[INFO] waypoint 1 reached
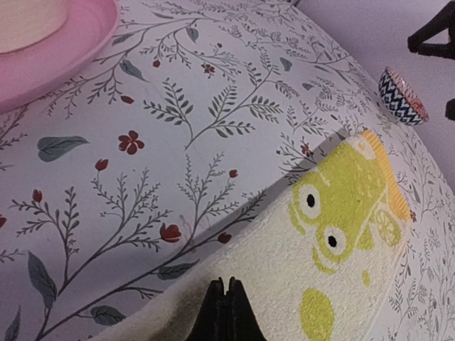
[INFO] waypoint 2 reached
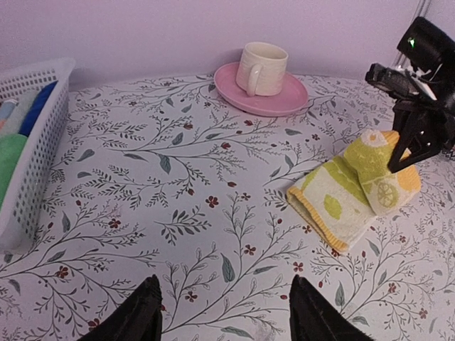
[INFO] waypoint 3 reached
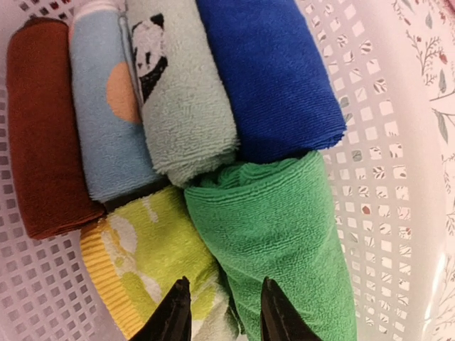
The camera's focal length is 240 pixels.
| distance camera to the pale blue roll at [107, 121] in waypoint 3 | 12.6cm |
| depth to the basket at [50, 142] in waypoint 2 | 28.6cm |
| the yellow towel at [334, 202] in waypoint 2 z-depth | 32.3cm |
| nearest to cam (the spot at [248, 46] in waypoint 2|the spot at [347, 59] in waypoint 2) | The spot at [248, 46] in waypoint 2 |
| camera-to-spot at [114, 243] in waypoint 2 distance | 25.5cm |
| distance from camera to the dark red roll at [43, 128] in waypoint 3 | 11.6cm |
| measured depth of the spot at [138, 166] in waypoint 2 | 33.3cm |
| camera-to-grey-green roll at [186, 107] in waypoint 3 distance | 11.4cm |
